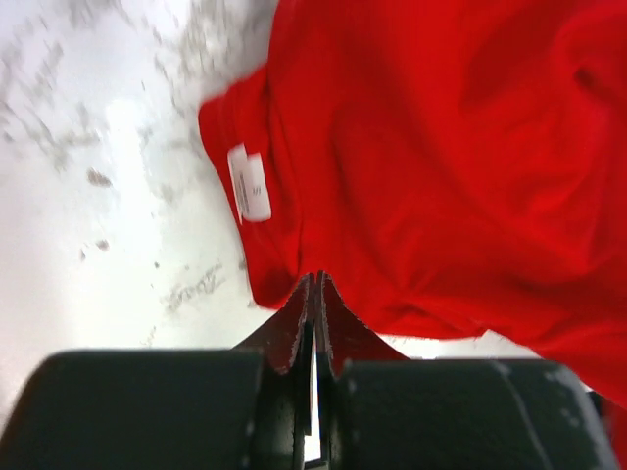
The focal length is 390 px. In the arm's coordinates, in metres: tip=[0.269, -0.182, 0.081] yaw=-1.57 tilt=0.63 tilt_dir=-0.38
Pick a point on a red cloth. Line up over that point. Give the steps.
Red cloth: pixel (441, 141)
Going straight down, the gripper lands at: (289, 245)
Gap right in the image ≈ 0.069 m
Gap up in the image ≈ 0.051 m
Image right, in the arm's axes = (cos(yaw), sin(yaw)) = (cos(-1.57), sin(-1.57)) = (0.001, -1.000)
Image up, in the arm's axes = (-sin(yaw), cos(yaw)) = (1.000, 0.001)
Move = gap right * image right + gap up * image up = 0.069 * (0.001, -1.000) + 0.051 * (1.000, 0.001) = (0.051, -0.069) m
Target = tip + move = (0.269, -0.182) + (0.051, -0.069) = (0.320, -0.251) m
Length of the move = sqrt(0.051^2 + (-0.069)^2) = 0.086 m
Lined up to begin with (within 0.02 m)? 0.086 >= 0.02, so no
